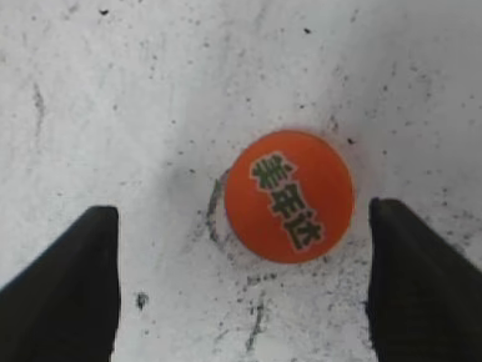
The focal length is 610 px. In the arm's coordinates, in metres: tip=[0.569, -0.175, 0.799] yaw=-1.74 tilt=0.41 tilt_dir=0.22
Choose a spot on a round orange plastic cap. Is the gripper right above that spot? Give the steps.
Round orange plastic cap: pixel (290, 199)
Going straight down, the gripper lands at: (253, 237)
Offset right in the picture ≈ 0.009 m
Offset up in the picture ≈ 0.010 m
Picture right, in the arm's axes = (cos(yaw), sin(yaw)) = (cos(-1.74), sin(-1.74)) = (-0.168, -0.986)
Picture up, in the arm's axes = (-sin(yaw), cos(yaw)) = (0.986, -0.168)
Move = offset right * picture right + offset up * picture up = 0.009 * (-0.168, -0.986) + 0.010 * (0.986, -0.168) = (0.008, -0.011) m
New position = tip + move = (0.569, -0.175) + (0.008, -0.011) = (0.577, -0.186) m
Length of the move = sqrt(0.008^2 + (-0.011)^2) = 0.014 m
Lined up (within 0.02 m)? 0.014 < 0.02, so yes
